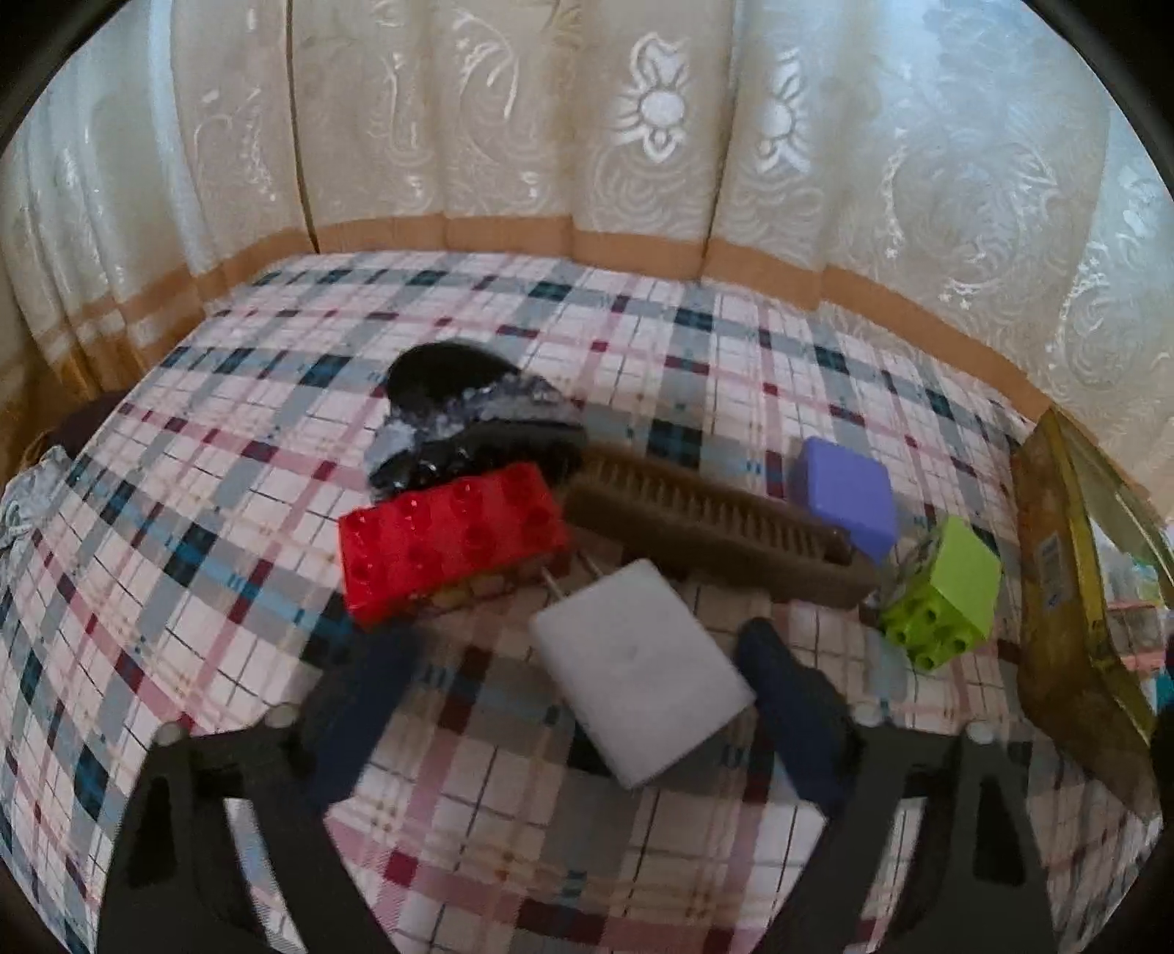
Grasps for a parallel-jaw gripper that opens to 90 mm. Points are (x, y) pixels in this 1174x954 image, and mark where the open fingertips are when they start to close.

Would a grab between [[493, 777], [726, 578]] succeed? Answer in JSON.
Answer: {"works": false, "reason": "blocked"}

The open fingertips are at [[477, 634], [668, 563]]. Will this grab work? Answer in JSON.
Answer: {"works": false, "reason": "blocked"}

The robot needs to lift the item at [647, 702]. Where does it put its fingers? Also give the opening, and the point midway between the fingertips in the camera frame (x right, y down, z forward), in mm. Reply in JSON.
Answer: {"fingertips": [[528, 735], [717, 627]], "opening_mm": 60, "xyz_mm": [15, 47, 110]}

